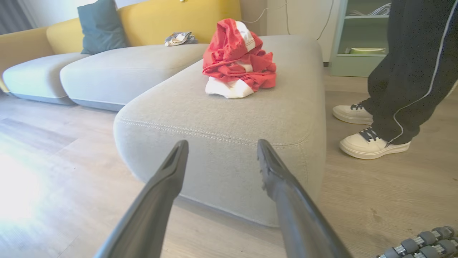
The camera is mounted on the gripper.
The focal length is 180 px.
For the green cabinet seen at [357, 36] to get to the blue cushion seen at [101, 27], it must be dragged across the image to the left.
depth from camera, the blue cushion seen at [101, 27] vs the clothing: farther
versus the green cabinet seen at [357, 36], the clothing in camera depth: closer
